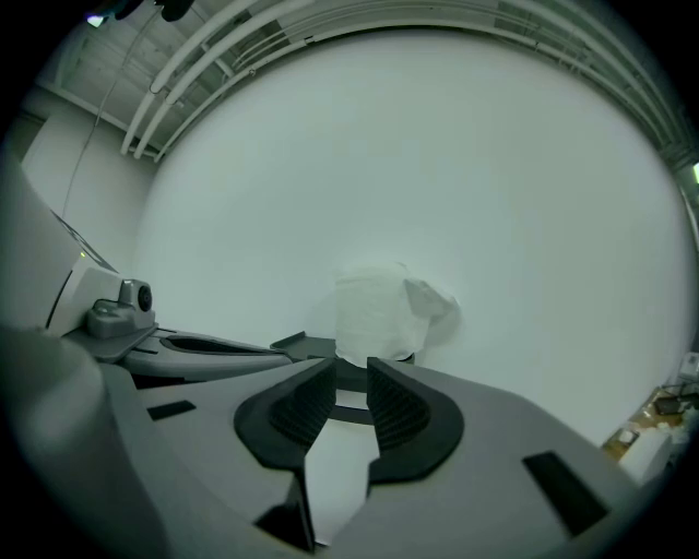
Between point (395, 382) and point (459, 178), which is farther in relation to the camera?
point (459, 178)

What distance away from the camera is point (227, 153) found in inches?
17.10

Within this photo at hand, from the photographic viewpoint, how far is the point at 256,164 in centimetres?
37.0

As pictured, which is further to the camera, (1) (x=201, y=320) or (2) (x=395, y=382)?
(1) (x=201, y=320)

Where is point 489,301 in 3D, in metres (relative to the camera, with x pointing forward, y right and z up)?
(0.205, 0.210, -0.037)

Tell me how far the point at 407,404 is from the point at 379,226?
24.6 centimetres

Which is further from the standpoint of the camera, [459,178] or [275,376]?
[459,178]

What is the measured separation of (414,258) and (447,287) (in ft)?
0.219

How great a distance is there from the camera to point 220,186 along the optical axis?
1.338 feet

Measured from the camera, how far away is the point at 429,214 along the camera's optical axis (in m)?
0.244

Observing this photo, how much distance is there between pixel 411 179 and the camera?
258 mm

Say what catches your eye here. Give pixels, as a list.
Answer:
- roll [378,310]

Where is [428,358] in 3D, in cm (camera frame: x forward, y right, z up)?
(22.2, 11.8, -12.3)

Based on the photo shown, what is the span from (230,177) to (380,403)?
631mm

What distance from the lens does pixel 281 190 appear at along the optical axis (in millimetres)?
327

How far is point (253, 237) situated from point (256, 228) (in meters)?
0.021

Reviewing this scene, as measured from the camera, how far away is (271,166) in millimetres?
350

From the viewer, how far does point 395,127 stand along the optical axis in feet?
0.913
